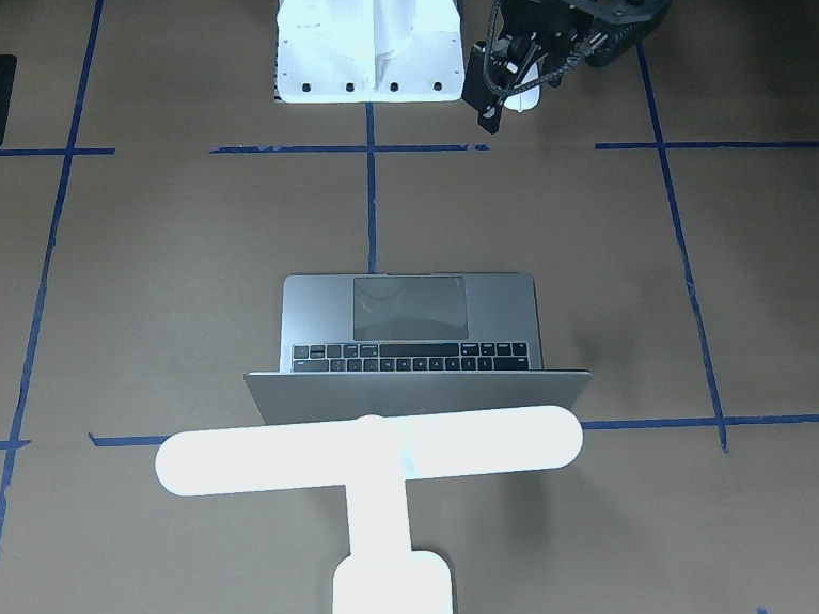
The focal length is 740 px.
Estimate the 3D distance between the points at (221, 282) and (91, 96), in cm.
35.1
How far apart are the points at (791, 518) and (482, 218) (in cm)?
50.9
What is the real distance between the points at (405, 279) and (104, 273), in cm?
36.8
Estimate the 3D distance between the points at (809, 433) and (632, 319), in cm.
23.9
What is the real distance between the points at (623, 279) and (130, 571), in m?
0.661
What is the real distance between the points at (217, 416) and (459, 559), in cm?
31.3
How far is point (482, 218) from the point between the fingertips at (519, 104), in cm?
25.8
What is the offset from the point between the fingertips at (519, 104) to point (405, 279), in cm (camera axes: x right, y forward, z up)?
-11.6, 19.6, -15.2
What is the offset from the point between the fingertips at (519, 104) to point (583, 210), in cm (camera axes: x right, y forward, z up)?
11.7, 25.6, -5.7
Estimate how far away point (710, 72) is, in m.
1.078
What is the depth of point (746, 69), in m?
1.084
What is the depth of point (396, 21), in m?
0.998
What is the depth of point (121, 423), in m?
0.827
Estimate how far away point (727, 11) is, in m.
1.133
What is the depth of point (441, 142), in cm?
100.9
